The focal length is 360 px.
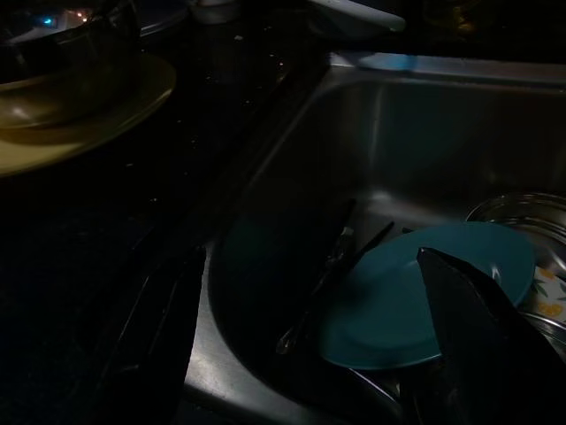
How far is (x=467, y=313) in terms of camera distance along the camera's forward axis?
0.267 ft

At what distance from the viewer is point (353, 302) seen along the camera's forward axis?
0.382 metres

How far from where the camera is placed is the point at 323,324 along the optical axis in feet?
1.220

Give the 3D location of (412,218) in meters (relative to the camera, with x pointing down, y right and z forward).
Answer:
(0.017, 0.181, 0.485)

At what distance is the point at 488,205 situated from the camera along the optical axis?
0.427 meters

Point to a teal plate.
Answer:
(398, 302)

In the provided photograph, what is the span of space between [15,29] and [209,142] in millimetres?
193

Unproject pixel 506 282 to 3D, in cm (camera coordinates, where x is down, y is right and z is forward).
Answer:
(6.3, 18.5, 28.8)

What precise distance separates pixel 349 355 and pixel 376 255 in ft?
0.452

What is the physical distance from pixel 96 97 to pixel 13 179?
0.078 m

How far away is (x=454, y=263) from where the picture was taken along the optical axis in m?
0.091

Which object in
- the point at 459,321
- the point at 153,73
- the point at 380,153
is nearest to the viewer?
the point at 459,321

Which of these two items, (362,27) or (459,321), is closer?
(459,321)

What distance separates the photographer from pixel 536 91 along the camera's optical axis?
360mm

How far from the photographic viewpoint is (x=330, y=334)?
354mm

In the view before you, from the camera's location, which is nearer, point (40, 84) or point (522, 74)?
point (40, 84)

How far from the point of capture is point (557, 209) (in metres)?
0.407

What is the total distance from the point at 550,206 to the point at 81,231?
1.556ft
